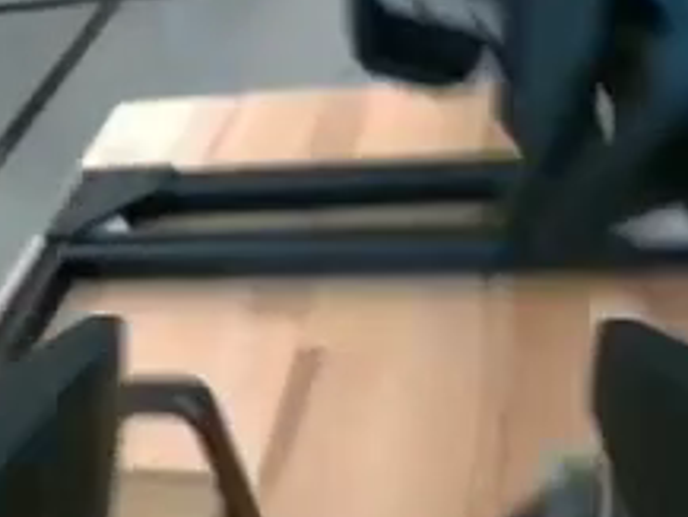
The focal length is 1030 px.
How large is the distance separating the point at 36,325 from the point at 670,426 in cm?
48.0

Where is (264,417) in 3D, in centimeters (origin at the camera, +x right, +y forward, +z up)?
(-3.5, 44.1, -6.7)

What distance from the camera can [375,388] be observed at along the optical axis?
0.437m

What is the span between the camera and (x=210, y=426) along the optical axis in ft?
0.766

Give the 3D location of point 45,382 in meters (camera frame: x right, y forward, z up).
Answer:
(-0.026, 0.087, -0.011)

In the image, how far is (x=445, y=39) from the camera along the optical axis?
300mm

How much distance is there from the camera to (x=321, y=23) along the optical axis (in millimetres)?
2384

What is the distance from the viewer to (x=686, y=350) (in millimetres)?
99

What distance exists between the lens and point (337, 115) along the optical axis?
613 millimetres

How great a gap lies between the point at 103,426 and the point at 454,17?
0.729 ft

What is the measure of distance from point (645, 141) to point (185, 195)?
0.372 m

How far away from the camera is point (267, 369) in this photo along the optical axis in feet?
1.518

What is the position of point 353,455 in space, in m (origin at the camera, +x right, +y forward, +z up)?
(0.003, 0.412, -0.077)

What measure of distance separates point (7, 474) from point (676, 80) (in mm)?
203

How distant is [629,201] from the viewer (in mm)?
249

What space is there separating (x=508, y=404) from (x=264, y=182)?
0.690ft

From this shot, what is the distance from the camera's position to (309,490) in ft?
1.327

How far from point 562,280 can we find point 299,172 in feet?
0.549
